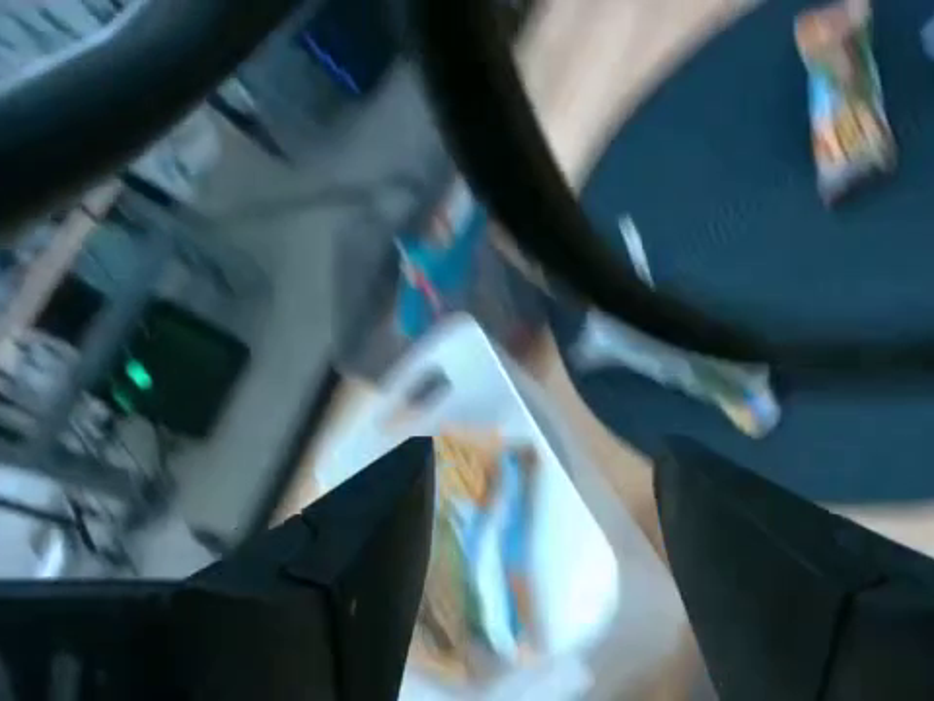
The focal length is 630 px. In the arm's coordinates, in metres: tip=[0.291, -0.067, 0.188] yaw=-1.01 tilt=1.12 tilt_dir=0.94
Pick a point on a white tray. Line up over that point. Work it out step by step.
White tray: at (506, 509)
Spot straight below the gripper: (839, 658)
Error right in the image ≈ -0.138 m
Error up in the image ≈ 0.088 m
Image right, in the arm's axes = (cos(yaw), sin(yaw)) = (cos(-1.01), sin(-1.01)) = (0.532, -0.847)
Image up, in the arm's axes = (-sin(yaw), cos(yaw)) = (0.847, 0.532)
Move = error right × image right + error up × image up = -0.138 × (0.532, -0.847) + 0.088 × (0.847, 0.532) = (0.001, 0.164) m
Goal = tip + move = (0.291, -0.067) + (0.001, 0.164) = (0.292, 0.097) m
Length of the move = √(0.001² + 0.164²) = 0.164 m
Lined up before the move (within 0.02 m)? 0.164 ≥ 0.02, so no
